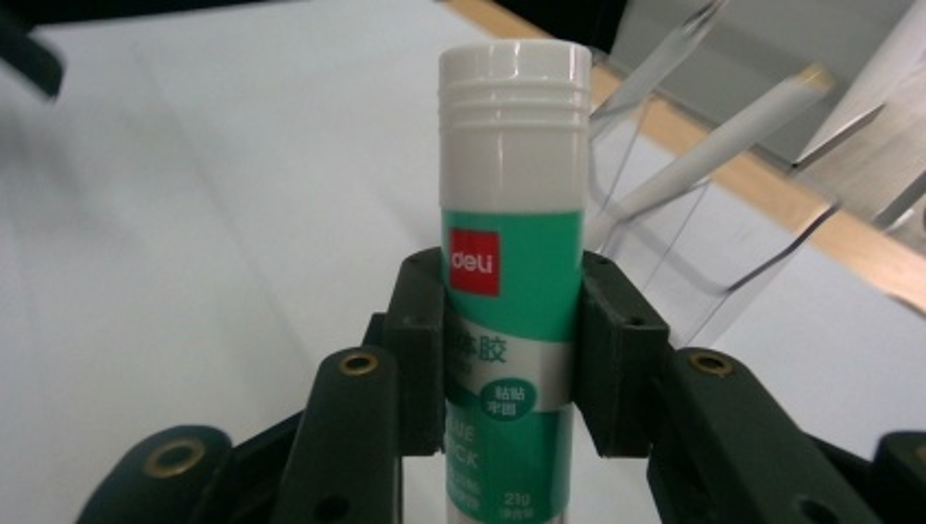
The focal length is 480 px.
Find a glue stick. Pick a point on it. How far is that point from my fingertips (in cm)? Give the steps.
Where the fingertips would meet: at (499, 289), depth: about 11.2 cm
Glue stick: at (512, 81), depth: about 7.6 cm
Forward = object depth - fingertip depth = 7.6 - 11.2 = -3.6 cm
Right of the fingertips: about -0.1 cm
Down from the fingertips: about -3.5 cm
Total distance = sqrt(forward^2 + right^2 + down^2) = sqrt((-3.6)^2 + (-0.1)^2 + (-3.5)^2) = 5.0 cm
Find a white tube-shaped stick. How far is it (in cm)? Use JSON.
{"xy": [802, 90], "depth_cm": 16.0}
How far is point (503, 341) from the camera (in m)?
0.083
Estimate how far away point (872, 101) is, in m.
1.615
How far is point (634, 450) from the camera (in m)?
0.076
